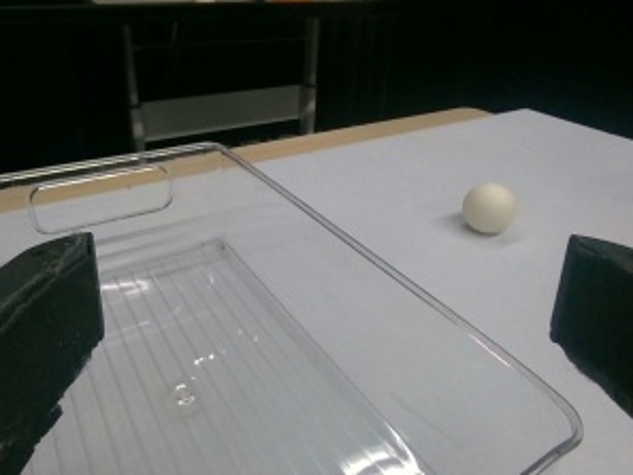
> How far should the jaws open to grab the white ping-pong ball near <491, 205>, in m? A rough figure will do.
Around 0.04 m across.
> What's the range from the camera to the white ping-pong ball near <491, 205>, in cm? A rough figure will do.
Estimated at 36 cm.
